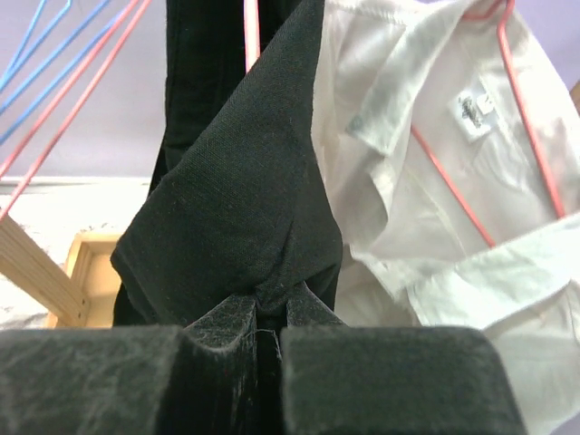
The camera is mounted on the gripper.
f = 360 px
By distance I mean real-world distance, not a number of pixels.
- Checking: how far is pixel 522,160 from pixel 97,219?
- Close to 65.4 centimeters.
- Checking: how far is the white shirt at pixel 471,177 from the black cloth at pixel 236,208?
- Close to 21.3 centimeters.
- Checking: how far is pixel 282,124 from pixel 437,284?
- Close to 17.9 centimeters.
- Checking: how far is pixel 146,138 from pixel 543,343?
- Close to 61.8 centimeters.
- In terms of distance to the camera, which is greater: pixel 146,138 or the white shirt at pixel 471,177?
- Pixel 146,138 sits farther back.
